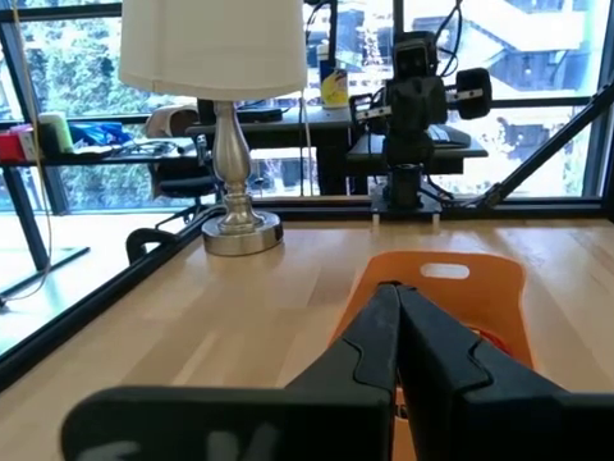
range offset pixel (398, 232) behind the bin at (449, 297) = 28 centimeters
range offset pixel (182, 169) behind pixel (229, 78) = 162 centimeters
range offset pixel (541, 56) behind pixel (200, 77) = 172 centimeters
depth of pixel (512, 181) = 69 centimeters
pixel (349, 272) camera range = 56 centimeters
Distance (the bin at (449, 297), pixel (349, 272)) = 18 centimeters
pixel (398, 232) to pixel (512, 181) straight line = 22 centimeters
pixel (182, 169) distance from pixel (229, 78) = 171 centimeters
